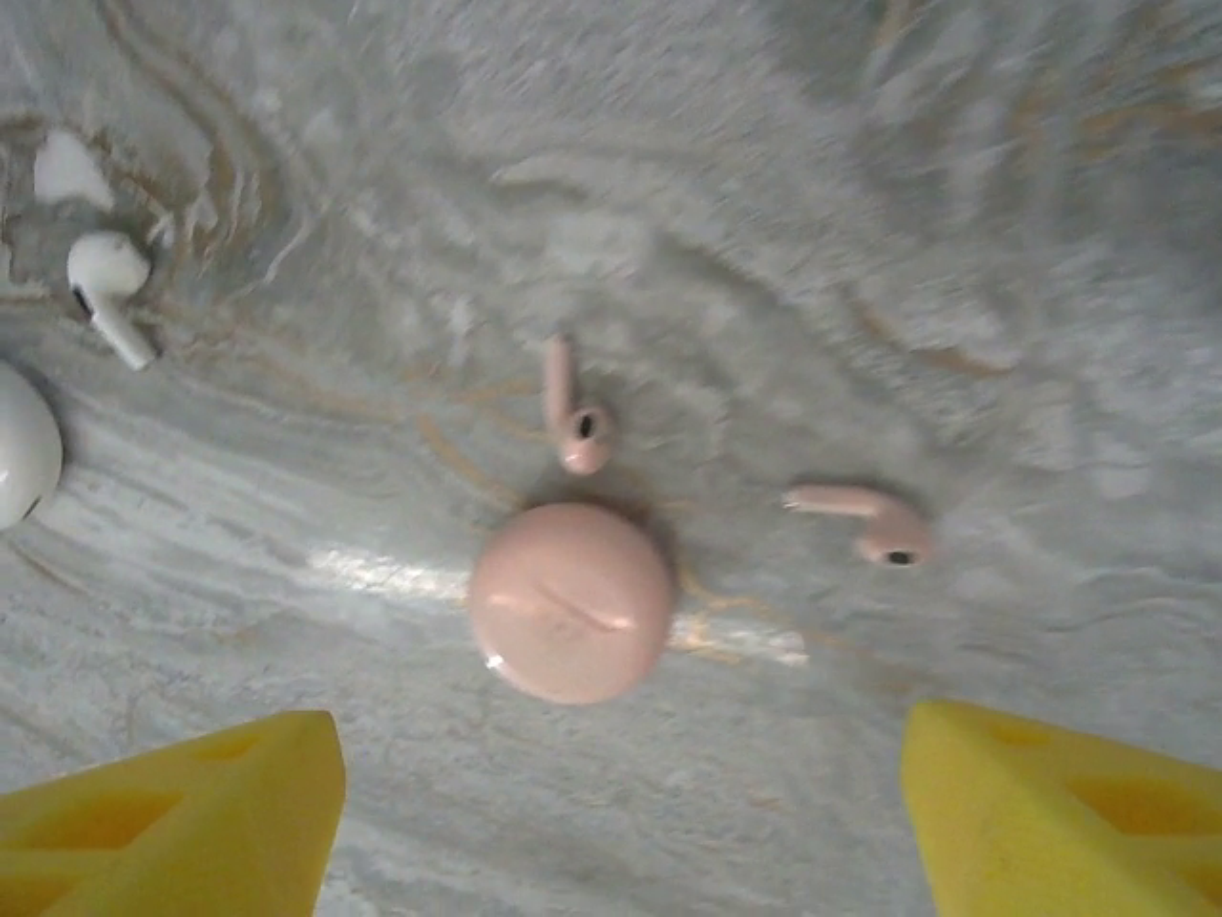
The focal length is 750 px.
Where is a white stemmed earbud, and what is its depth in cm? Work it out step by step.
Location: (107, 272)
Opposite edges: (106, 231), (113, 347)
Size in pixels = sqrt((113 - 106)^2 + (347 - 231)^2) = 116 px
Actual size: about 2.8 cm
Depth = focal length * actual size / size in pixels = 750 * 2.8 / 116 = 18.1 cm
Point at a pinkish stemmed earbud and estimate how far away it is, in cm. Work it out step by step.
Location: (898, 539)
Opposite edges: (817, 486), (927, 558)
Size in pixels = sqrt((927 - 817)^2 + (558 - 486)^2) = 131 px
Actual size: about 3.0 cm
Depth = focal length * actual size / size in pixels = 750 * 3.0 / 131 = 17.2 cm
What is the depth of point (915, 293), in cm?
15.9
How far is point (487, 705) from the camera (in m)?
0.204
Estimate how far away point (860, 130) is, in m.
0.153
